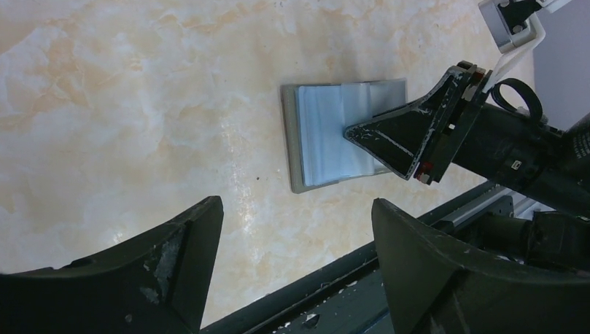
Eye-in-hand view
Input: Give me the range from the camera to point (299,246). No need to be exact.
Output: 12 in
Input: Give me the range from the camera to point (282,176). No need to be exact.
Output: 12 in
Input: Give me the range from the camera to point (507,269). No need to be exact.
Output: 3 in
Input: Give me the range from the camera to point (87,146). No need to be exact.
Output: 8 in
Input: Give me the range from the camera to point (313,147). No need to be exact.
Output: 12 in
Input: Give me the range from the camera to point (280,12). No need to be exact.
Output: 11 in
